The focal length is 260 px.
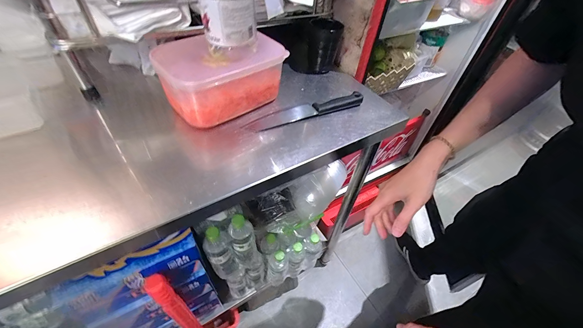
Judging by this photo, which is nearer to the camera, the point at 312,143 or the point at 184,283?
the point at 312,143

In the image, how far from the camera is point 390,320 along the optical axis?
3.341ft

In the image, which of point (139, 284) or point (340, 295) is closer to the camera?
point (139, 284)

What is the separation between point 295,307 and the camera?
1.024m

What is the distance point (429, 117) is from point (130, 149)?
3.704ft

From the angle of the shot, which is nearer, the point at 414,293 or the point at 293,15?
the point at 293,15

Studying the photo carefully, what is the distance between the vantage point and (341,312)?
1030mm

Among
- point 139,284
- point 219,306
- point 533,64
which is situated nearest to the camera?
point 533,64

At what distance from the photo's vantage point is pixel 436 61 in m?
1.002

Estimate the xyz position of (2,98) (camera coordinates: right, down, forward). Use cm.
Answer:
(-55.7, -12.6, 49.8)

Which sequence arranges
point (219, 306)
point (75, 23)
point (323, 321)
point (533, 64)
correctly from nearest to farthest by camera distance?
point (533, 64), point (75, 23), point (219, 306), point (323, 321)

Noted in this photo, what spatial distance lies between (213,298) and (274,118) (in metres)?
0.579

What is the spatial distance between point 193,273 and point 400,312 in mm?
871

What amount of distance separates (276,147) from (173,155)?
339mm

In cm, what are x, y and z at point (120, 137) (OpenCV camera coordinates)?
(-37.6, -5.8, 56.8)

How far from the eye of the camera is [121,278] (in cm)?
46.7

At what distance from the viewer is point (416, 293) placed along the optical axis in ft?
3.549

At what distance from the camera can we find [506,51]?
853mm

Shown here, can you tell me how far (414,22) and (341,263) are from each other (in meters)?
0.951

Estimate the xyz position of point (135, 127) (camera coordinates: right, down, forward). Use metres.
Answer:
(-0.347, -0.082, 0.576)

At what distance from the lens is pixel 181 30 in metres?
0.505

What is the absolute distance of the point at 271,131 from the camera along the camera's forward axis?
1.604 feet

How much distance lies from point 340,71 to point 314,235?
19.63 inches
